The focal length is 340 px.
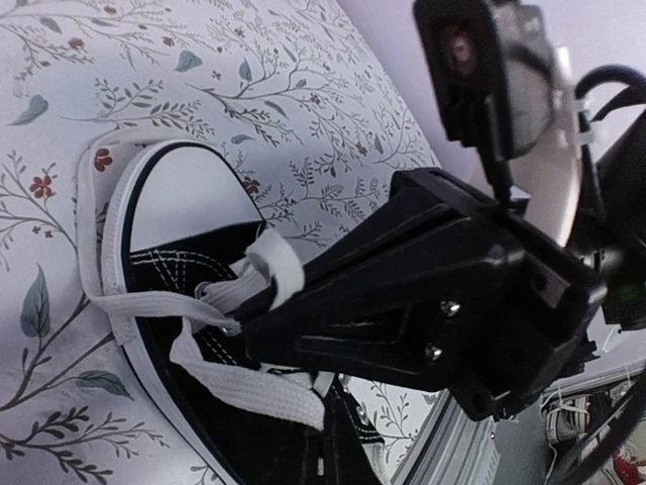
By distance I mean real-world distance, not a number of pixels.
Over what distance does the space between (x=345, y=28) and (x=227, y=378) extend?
1.973 ft

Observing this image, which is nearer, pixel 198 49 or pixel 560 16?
pixel 198 49

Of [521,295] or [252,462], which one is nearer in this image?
[521,295]

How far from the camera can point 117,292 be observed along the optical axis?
121 mm

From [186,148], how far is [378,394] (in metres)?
0.21

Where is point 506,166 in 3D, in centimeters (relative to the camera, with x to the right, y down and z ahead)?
(6.2, -2.4, 10.2)

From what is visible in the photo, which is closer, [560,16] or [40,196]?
[40,196]

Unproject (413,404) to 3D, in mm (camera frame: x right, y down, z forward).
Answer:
(79, 142, 263)

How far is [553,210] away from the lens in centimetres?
9.8

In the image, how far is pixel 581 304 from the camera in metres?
0.08

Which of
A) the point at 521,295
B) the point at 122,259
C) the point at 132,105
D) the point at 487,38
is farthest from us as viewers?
the point at 132,105

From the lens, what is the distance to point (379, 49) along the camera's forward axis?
24.09 inches

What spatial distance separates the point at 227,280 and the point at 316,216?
0.445 ft

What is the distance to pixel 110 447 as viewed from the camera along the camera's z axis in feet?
0.36

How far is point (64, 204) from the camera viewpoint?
133 mm

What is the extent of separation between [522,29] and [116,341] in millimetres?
181

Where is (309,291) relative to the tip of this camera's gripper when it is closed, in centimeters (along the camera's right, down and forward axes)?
(-0.4, -3.6, 0.7)

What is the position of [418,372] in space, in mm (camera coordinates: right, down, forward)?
(35, 48, 113)

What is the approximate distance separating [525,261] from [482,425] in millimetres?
351

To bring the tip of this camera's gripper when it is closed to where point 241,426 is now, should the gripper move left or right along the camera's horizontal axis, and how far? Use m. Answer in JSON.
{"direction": "left", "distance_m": 0.033}

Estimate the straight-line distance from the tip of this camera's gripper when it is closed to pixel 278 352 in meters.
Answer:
0.02

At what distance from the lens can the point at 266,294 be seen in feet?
0.34

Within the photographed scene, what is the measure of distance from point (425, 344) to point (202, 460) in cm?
11.8

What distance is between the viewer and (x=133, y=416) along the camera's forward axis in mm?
122

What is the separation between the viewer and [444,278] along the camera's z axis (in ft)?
0.30

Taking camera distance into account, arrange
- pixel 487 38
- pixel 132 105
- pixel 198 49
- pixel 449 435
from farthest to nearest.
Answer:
pixel 449 435 > pixel 198 49 > pixel 132 105 > pixel 487 38

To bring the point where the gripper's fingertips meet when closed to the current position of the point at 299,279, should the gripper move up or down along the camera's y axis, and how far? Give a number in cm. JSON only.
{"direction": "up", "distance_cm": 4.0}
